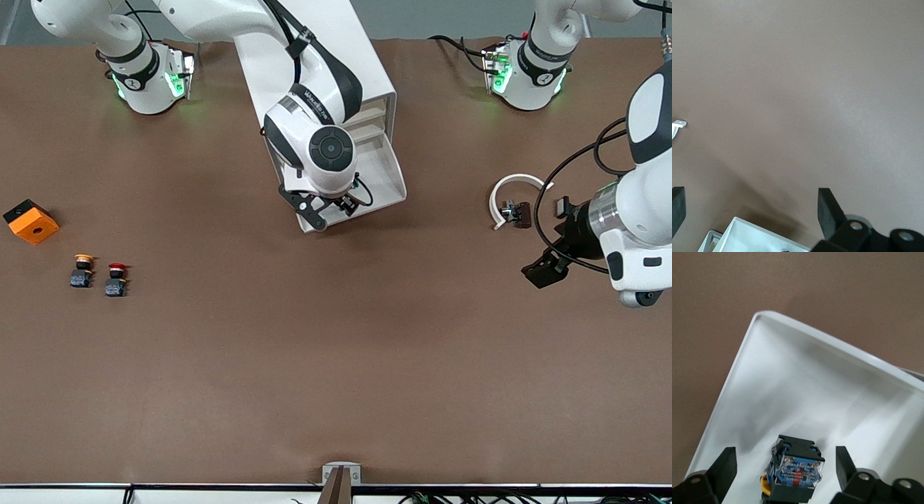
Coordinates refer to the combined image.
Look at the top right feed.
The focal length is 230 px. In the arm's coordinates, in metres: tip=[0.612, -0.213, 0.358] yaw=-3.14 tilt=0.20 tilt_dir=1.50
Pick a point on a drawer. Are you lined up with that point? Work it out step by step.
Drawer: pixel (751, 234)
Spot straight below the gripper: (763, 96)
Error right in the picture: about -0.030 m
Error up in the picture: about -0.297 m
Picture right, in the arm's axes = (cos(yaw), sin(yaw)) = (cos(-3.14), sin(-3.14)) = (-1.000, -0.002)
Picture up, in the arm's axes = (-sin(yaw), cos(yaw)) = (0.002, -1.000)
Move = error right * picture right + error up * picture up = -0.030 * (-1.000, -0.002) + (-0.297) * (0.002, -1.000) = (0.029, 0.297) m
Target = tip + move = (0.612, -0.213) + (0.029, 0.297) = (0.641, 0.084) m
Distance to move = sqrt(0.029^2 + 0.297^2) = 0.298 m
Lined up (within 0.02 m)? 0.298 >= 0.02, so no
